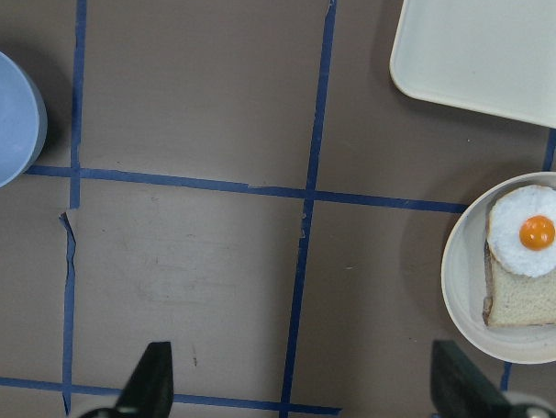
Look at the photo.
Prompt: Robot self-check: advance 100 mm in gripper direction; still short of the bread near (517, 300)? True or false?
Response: True

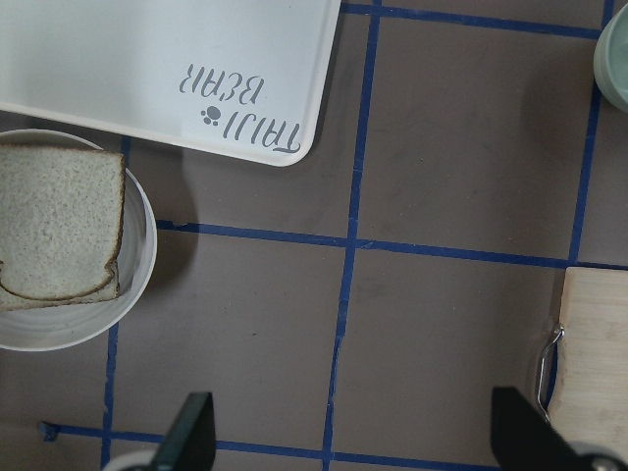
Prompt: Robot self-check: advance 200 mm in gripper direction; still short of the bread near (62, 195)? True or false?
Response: True

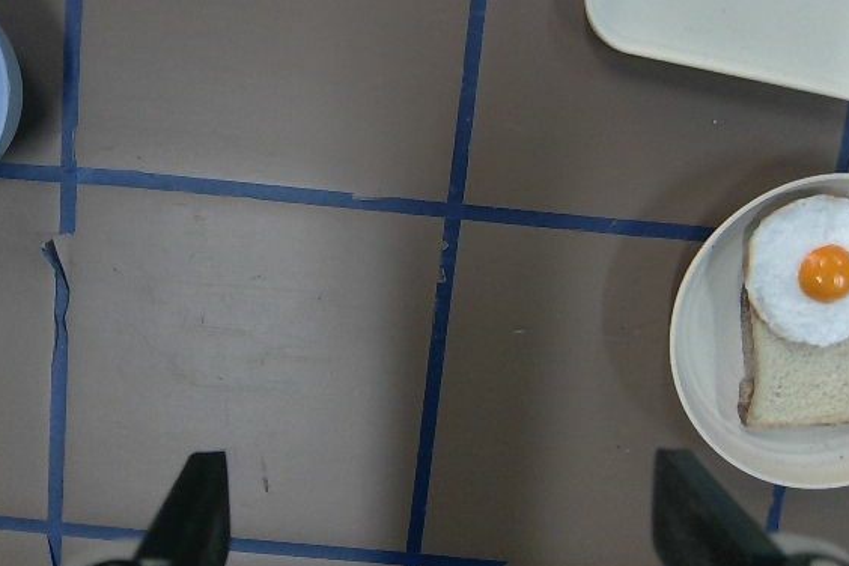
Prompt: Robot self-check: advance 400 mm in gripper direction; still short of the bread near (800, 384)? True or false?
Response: False

